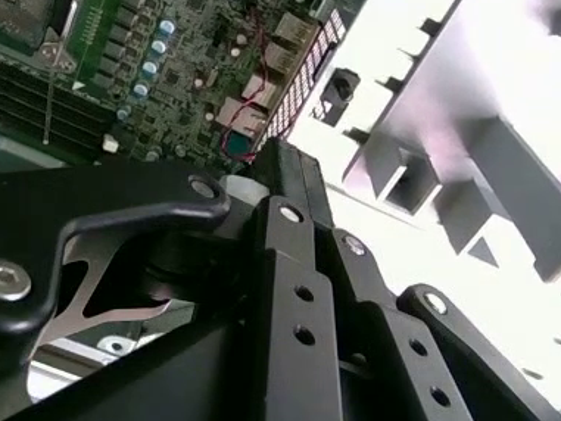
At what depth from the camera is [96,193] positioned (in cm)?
9.4

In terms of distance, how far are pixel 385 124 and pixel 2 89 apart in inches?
9.37

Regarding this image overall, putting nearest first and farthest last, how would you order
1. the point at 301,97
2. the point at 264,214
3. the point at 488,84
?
the point at 264,214, the point at 301,97, the point at 488,84

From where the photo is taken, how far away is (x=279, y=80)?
0.323 meters

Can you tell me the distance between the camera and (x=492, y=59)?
35.8cm

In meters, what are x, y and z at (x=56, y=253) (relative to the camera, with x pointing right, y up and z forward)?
(-0.031, -0.006, 0.078)

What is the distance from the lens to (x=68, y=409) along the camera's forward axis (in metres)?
0.061

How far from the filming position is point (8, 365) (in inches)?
2.68

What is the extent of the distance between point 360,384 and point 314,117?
12.3cm

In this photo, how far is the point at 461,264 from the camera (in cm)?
44.5

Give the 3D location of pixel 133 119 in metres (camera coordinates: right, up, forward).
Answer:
(-0.091, 0.056, 0.355)

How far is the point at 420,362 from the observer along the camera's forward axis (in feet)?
0.297

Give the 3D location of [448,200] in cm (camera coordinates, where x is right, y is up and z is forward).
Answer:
(11.5, 0.7, 41.0)

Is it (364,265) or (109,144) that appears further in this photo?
(109,144)

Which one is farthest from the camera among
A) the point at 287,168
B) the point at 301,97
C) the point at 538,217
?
the point at 538,217

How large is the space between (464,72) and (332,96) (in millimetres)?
198

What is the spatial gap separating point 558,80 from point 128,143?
26.6cm

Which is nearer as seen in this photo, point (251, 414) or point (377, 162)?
point (251, 414)

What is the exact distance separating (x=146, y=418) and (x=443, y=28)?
330 mm

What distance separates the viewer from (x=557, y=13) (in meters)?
0.344

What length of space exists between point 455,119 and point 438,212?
0.070 m

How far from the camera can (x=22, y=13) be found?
319 mm

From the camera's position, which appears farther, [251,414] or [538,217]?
[538,217]
